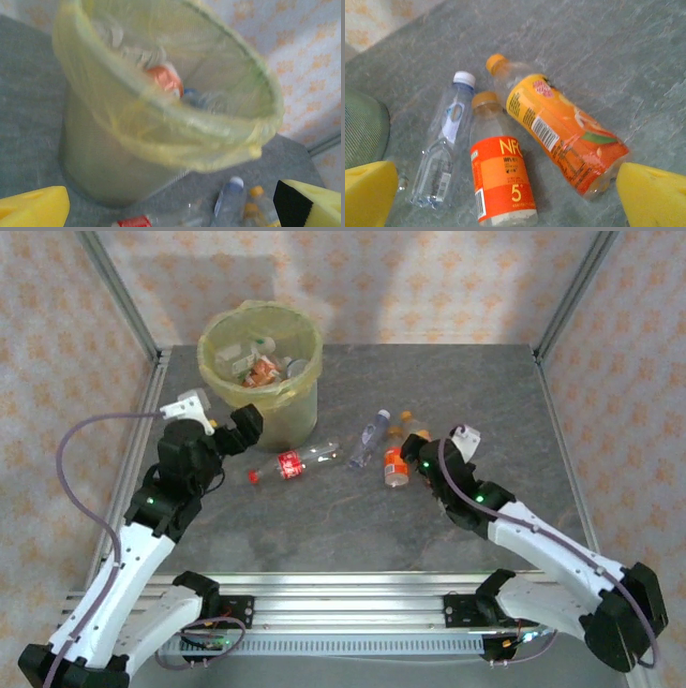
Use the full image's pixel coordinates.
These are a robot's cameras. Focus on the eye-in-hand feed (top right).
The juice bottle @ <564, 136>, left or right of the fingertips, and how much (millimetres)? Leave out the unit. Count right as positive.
52
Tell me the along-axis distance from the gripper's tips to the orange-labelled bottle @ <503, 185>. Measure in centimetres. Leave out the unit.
7.9
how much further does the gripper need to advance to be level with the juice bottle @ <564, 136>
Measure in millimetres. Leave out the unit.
94
